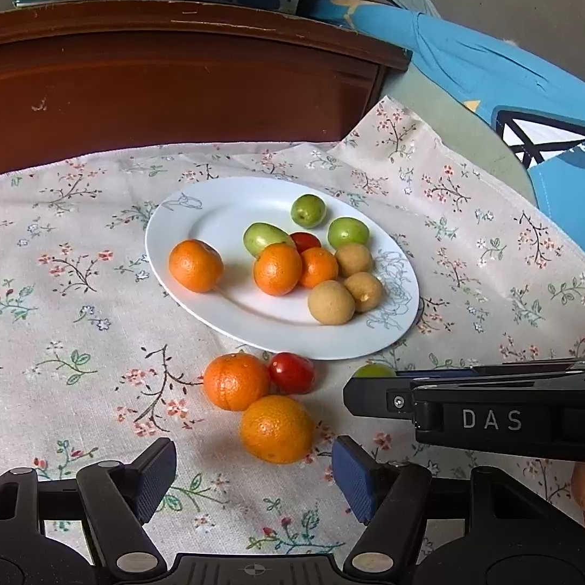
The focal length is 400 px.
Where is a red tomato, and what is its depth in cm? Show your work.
Location: (291, 373)
Opposite edges: (269, 373), (316, 373)
Apparent size = 316 − 269 = 47 px
True size ≈ 2.5 cm
Distance from the camera = focal length × true size ÷ apparent size = 400 × 2.5 ÷ 47 = 21.3 cm
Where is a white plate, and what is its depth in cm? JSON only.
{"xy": [202, 219], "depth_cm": 29.8}
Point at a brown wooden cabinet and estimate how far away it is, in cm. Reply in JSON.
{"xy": [169, 96], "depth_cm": 32.5}
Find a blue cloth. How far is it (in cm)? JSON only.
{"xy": [551, 117], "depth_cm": 24.6}
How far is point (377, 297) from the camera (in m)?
0.257
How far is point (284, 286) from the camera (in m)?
0.248
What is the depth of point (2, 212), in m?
0.273
